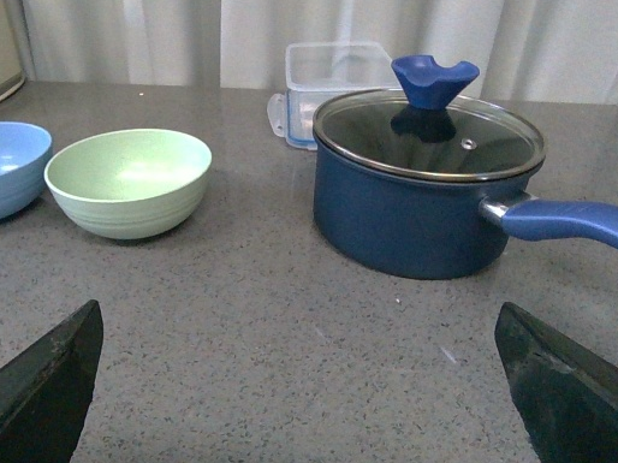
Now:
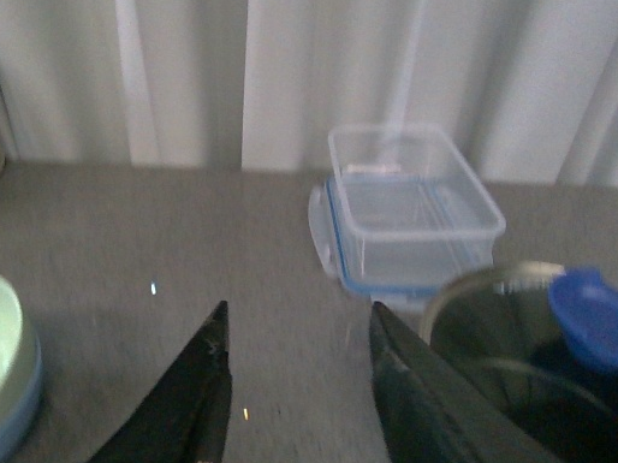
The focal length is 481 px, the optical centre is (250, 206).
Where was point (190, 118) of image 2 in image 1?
[178, 41]
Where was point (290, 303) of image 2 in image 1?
[245, 152]
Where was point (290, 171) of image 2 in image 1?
[259, 88]
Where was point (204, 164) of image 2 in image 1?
[190, 84]
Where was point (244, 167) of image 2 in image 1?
[222, 86]
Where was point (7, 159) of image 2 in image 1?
[27, 78]
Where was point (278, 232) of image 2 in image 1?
[243, 119]
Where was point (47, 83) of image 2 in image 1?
[62, 9]
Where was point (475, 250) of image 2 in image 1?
hidden
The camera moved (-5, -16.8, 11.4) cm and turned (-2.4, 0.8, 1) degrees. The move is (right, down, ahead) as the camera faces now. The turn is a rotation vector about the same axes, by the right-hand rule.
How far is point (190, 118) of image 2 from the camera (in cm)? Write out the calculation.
Same point in image 1: (178, 41)
Lens distortion: small
Corrected for the turn = (178, 41) rotated by (2.4, -0.8, -1) degrees = (167, 19)
Disparity in y = 19 − 118 = -99 px
Pixels from centre = 19 − 206 = -187 px
Depth = (focal length × move down − pixels from centre × move ahead) ÷ disparity = (481 × (-16.8) − (-187) × 11.4) ÷ (-99) = (-8080.8 − (-2131.8)) ÷ (-99) = -5949 ÷ (-99) = 60.1 cm
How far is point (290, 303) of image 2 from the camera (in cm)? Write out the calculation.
Same point in image 1: (245, 152)
Lens distortion: small
Corrected for the turn = (245, 152) rotated by (2.4, -0.8, -1) degrees = (237, 132)
Disparity in y = 132 − 303 = -171 px
Pixels from centre = 132 − 206 = -74 px
Depth = (focal length × move down − pixels from centre × move ahead) ÷ disparity = (481 × (-16.8) − (-74) × 11.4) ÷ (-171) = (-8080.8 − (-843.6)) ÷ (-171) = -7237.2 ÷ (-171) = 42.3 cm
